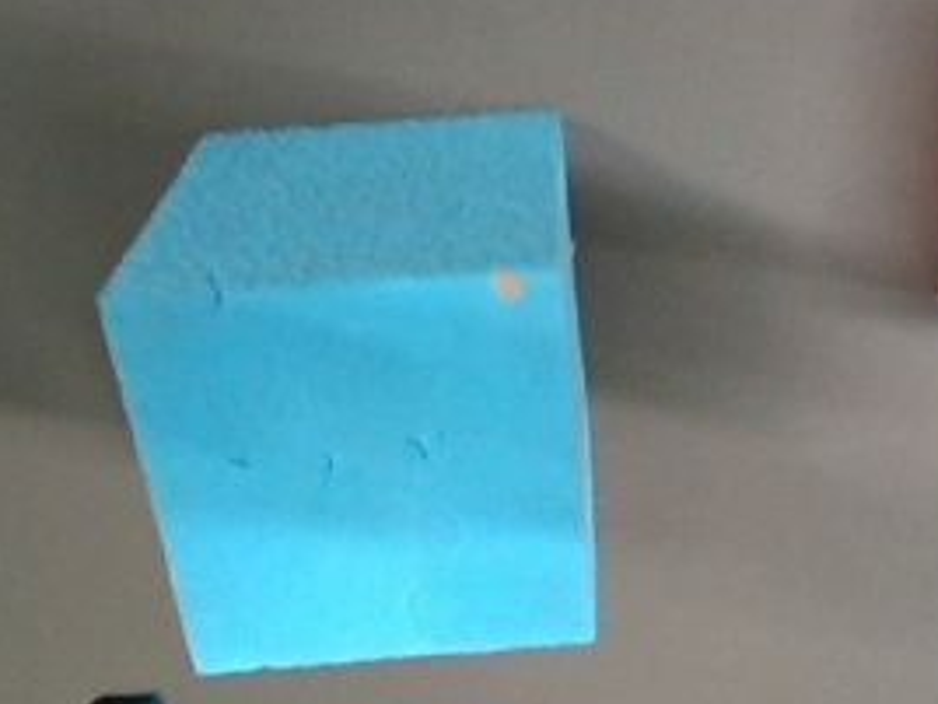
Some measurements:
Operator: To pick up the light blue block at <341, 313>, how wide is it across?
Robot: Roughly 5.9 centimeters
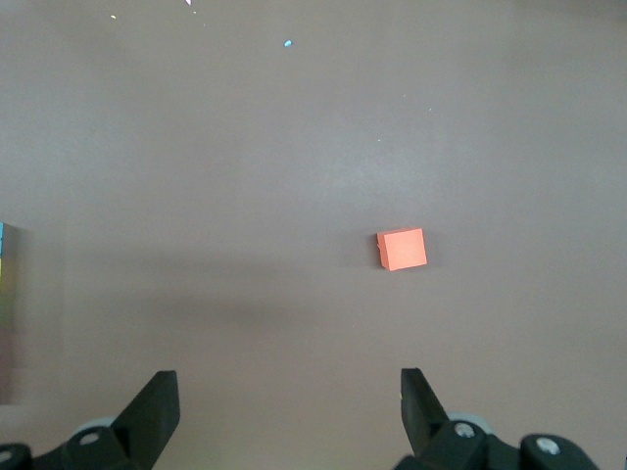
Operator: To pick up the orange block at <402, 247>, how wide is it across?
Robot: Roughly 7.0 centimeters
